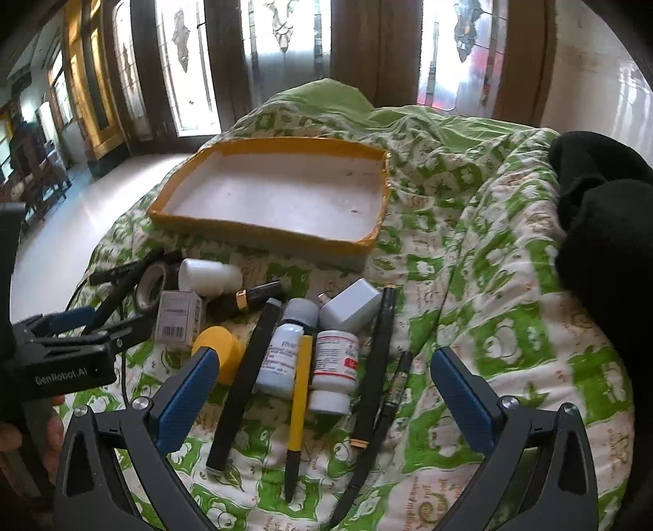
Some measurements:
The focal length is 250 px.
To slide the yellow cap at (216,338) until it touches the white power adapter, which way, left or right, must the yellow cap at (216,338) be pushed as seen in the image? right
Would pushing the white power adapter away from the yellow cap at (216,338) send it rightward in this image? yes
